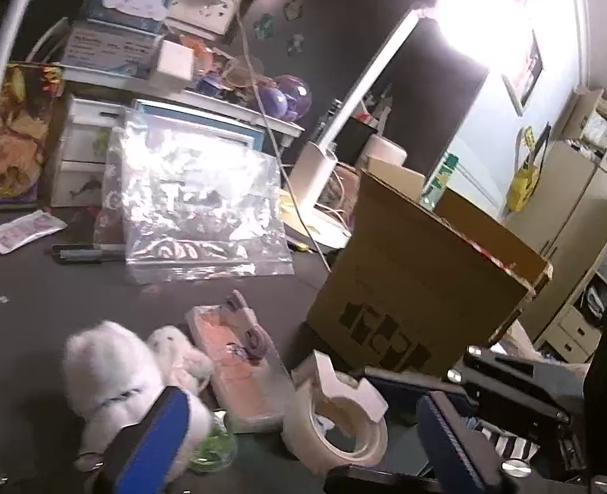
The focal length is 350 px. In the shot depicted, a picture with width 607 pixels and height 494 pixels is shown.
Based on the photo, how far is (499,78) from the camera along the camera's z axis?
4.023 feet

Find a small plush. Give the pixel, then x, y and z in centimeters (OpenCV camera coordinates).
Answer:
(180,356), at (-8.0, 6.9, 21.0)

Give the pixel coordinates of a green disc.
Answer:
(213, 445)

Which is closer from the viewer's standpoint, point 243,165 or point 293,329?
point 293,329

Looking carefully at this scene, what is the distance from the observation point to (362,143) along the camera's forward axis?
75.5 centimetres

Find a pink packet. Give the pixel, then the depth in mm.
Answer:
(238, 362), 247 mm

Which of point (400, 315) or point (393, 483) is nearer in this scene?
point (393, 483)

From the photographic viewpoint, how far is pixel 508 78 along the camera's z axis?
1.255 m

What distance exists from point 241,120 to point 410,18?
341 millimetres

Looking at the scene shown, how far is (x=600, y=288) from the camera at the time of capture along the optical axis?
2.042m

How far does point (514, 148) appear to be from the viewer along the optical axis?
5.839 feet

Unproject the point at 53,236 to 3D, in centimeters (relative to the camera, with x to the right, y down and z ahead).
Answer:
(-24.2, -1.9, 28.2)

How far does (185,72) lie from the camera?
0.334 metres

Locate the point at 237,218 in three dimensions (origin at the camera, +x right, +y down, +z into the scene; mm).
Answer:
(-74, -33, 396)

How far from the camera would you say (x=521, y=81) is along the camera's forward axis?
1348mm

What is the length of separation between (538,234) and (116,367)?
9.706 feet

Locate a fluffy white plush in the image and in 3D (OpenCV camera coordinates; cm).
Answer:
[110, 366], at (-7.9, 4.6, 12.3)

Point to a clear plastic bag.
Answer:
[190, 208]

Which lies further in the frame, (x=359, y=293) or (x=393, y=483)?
(x=359, y=293)

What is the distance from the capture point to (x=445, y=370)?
26.2 centimetres

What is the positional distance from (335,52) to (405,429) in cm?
69.3

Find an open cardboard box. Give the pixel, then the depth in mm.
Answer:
(415, 298), 275 mm

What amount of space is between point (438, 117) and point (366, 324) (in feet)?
1.971
